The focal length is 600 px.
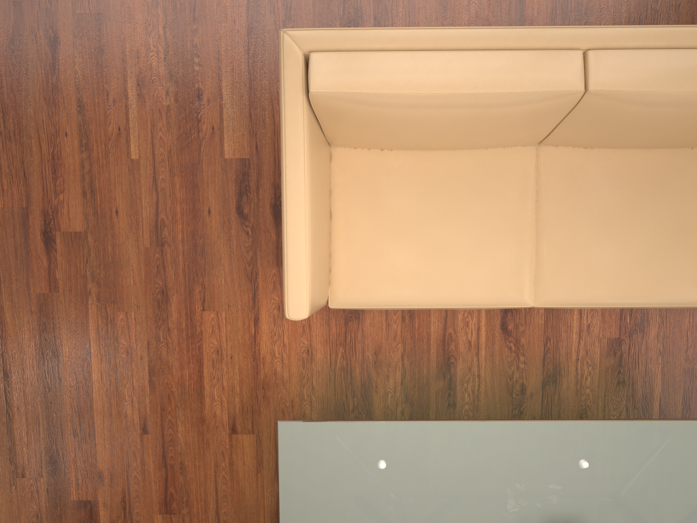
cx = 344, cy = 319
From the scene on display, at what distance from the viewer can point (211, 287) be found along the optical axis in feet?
8.62

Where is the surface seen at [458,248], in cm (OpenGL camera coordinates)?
(41, 26, -218)

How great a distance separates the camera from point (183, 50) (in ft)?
8.26

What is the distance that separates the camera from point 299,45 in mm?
1750

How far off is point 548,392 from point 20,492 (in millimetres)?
2435

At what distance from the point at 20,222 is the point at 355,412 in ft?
5.50

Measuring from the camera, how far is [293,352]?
2.66m

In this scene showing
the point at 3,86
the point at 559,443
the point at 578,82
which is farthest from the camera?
the point at 3,86

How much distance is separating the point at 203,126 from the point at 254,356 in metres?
1.01

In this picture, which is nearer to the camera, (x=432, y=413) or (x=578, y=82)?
(x=578, y=82)

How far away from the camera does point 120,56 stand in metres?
2.52

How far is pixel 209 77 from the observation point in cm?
253

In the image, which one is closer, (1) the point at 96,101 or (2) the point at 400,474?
(2) the point at 400,474

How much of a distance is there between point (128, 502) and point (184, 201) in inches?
54.3

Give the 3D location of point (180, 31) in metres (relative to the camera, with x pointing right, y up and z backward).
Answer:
(-0.68, 1.20, -2.51)

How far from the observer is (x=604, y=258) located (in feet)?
7.16

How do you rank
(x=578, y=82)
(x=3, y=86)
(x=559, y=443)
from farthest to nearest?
(x=3, y=86)
(x=559, y=443)
(x=578, y=82)

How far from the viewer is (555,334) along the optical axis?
2643mm

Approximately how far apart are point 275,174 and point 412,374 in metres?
1.06

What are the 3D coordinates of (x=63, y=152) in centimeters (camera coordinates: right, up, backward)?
(-120, 71, -257)

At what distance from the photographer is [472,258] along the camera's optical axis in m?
2.19

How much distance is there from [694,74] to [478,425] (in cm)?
126
